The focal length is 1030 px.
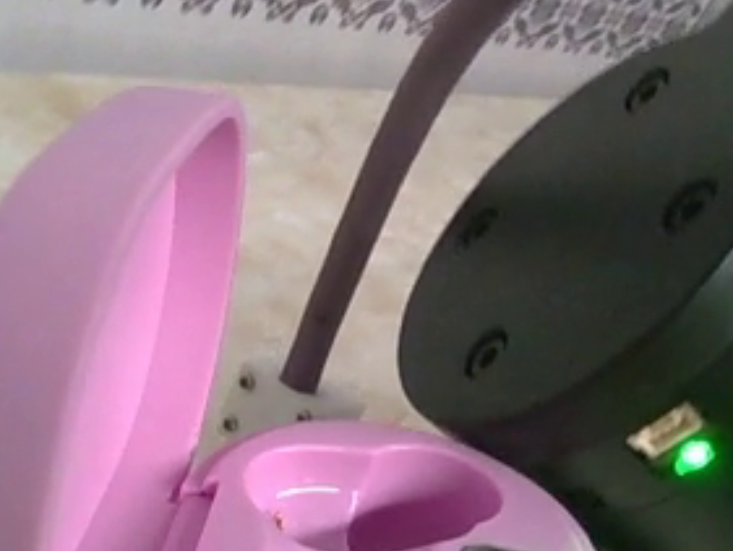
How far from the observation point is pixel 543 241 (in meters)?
0.123

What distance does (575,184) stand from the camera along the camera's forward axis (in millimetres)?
126

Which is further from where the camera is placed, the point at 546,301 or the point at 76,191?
the point at 546,301

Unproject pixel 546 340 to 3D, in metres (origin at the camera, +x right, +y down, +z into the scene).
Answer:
(0.019, 0.007, 0.110)

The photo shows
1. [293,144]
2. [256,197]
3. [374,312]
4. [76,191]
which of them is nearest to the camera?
[76,191]

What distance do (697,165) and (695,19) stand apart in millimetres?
864

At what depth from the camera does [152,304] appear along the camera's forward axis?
10.1cm

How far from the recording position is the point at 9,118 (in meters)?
0.493

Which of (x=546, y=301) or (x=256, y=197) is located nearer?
(x=546, y=301)

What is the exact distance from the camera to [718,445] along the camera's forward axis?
4.03 inches

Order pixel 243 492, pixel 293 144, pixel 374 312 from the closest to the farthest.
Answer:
1. pixel 243 492
2. pixel 374 312
3. pixel 293 144

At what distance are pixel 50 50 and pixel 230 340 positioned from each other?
0.701 ft

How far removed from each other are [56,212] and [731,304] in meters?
0.062

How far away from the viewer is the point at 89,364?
0.198ft

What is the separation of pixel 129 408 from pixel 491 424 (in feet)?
0.124

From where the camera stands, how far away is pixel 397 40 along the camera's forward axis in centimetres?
70.6

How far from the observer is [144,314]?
0.327 feet

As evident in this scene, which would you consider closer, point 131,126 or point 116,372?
point 131,126

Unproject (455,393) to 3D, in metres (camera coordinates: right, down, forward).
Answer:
(0.010, 0.014, 0.118)

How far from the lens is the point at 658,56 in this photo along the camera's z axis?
0.129 meters

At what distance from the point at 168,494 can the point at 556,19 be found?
0.746 m

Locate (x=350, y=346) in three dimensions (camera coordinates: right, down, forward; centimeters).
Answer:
(-0.7, 3.3, 47.2)
